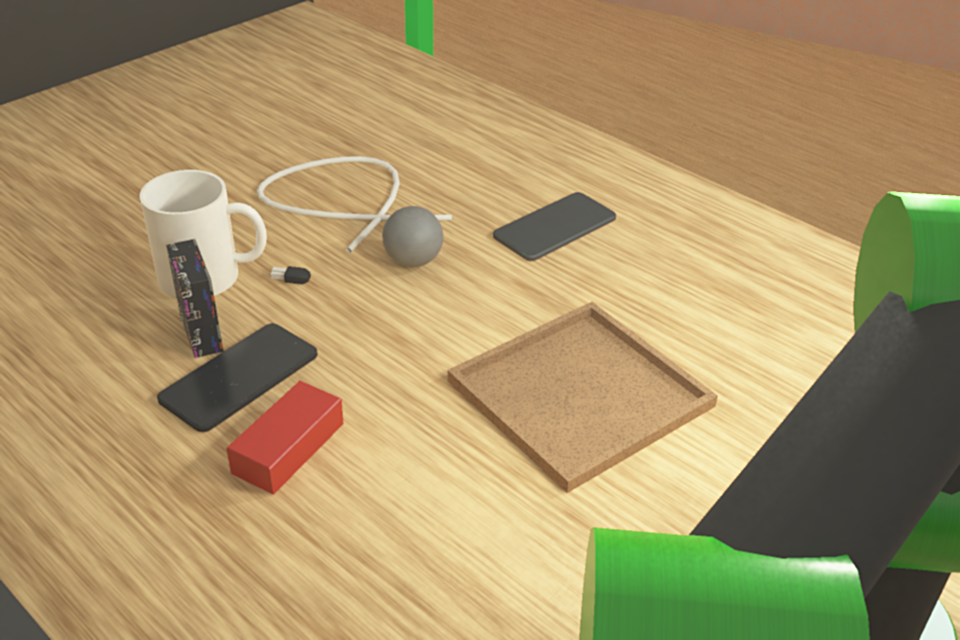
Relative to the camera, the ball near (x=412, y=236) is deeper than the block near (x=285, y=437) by 0.209 m.
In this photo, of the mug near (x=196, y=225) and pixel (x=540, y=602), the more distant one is the mug near (x=196, y=225).
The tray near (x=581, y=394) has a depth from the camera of 1.002 m.
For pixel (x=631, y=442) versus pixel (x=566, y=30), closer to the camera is pixel (x=631, y=442).
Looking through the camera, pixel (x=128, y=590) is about 0.820 m away.
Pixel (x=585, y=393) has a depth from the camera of 1.003 m.
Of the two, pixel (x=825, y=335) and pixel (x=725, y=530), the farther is pixel (x=825, y=335).
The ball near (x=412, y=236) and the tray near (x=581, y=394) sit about 0.257 m from each other.
